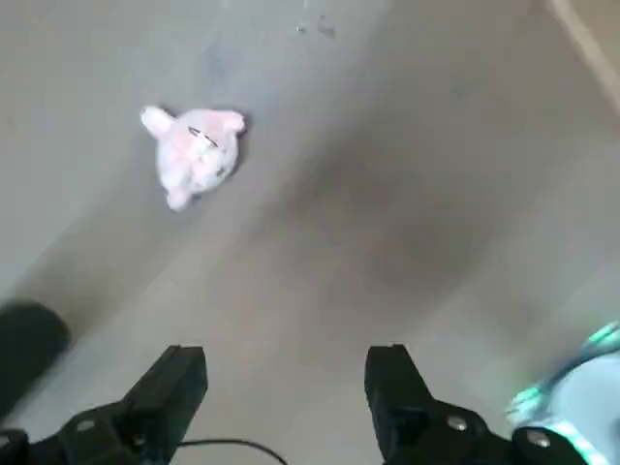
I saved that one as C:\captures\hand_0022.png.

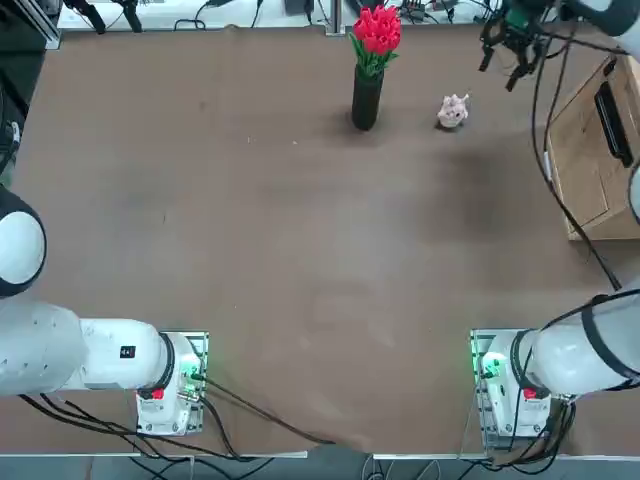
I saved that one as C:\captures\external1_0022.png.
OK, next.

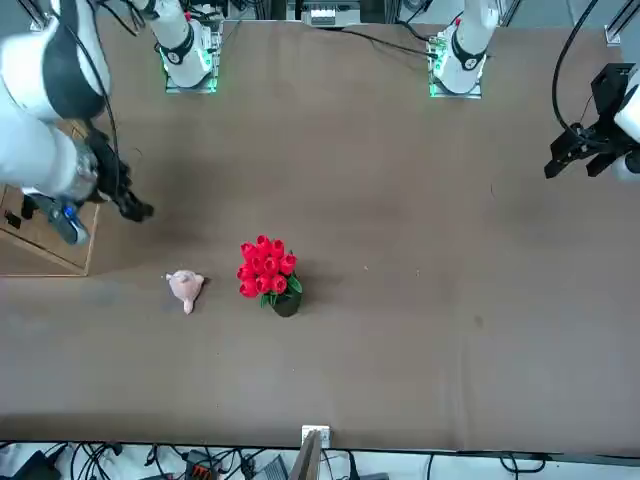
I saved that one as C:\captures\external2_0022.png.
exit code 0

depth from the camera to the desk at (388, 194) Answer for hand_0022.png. 43.2 centimeters.
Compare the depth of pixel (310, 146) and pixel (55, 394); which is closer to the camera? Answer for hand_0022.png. Pixel (310, 146).
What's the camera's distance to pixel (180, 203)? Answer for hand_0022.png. 37.0 centimeters.
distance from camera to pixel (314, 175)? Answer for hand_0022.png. 41.7 centimeters.
